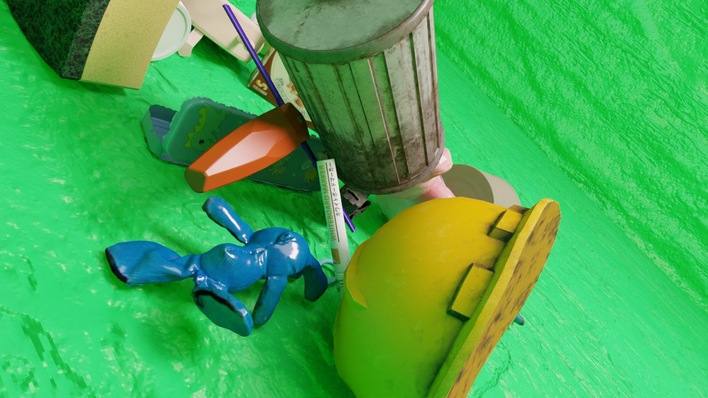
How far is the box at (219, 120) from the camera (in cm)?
51.6
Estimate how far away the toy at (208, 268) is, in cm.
37.5
